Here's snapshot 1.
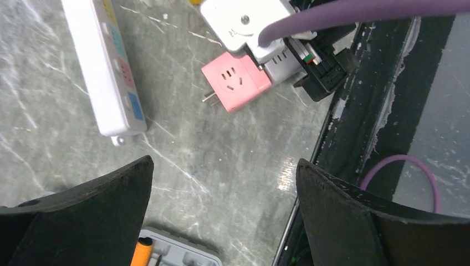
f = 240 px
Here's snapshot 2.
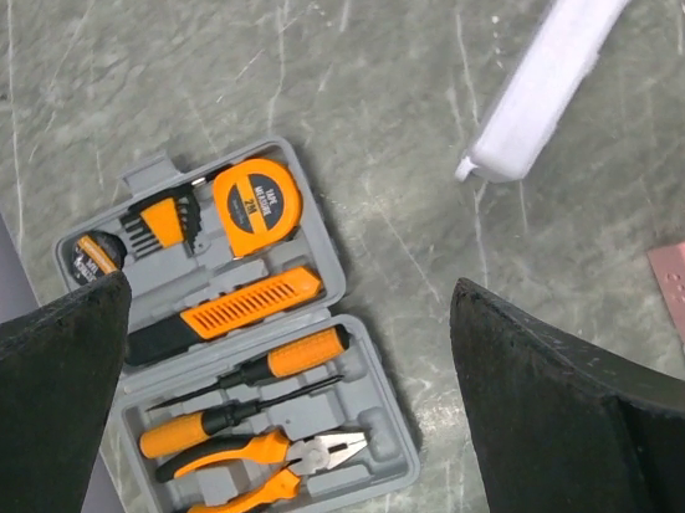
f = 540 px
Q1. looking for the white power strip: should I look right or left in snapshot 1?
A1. left

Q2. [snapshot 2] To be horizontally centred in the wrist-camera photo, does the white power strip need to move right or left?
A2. left

